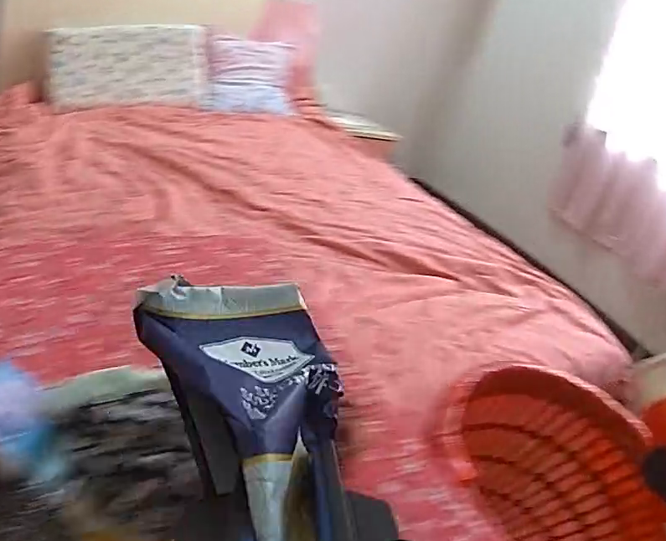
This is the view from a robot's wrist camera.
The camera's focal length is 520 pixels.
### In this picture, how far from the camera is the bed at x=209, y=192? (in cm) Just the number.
137.0

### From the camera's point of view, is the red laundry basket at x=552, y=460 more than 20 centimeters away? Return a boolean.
true

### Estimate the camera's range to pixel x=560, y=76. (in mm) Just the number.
2561

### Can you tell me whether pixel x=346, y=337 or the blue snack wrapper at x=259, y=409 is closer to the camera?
blue snack wrapper at x=259, y=409

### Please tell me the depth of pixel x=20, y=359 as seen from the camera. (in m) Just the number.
0.325

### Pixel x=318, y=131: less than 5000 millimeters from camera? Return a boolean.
true

